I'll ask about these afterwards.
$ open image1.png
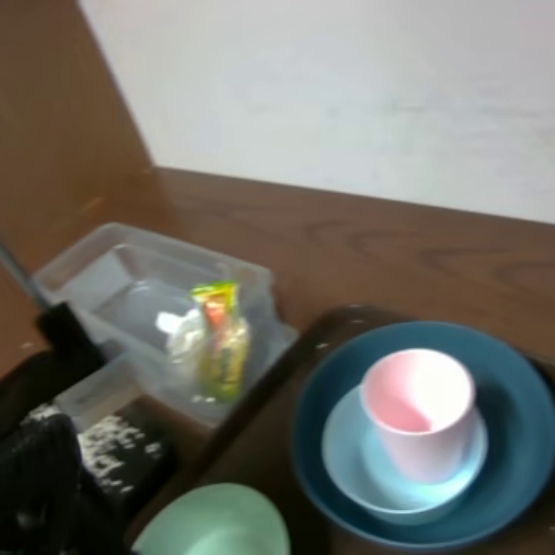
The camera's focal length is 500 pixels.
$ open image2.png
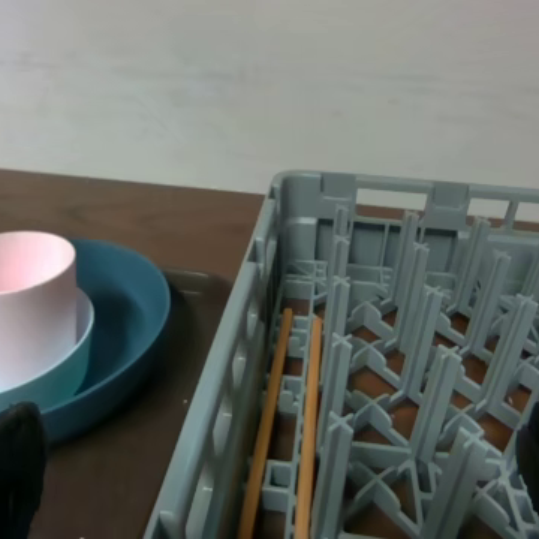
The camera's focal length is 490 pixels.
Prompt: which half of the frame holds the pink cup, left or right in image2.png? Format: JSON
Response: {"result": "left"}

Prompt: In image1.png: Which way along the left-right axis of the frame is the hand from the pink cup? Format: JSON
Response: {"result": "left"}

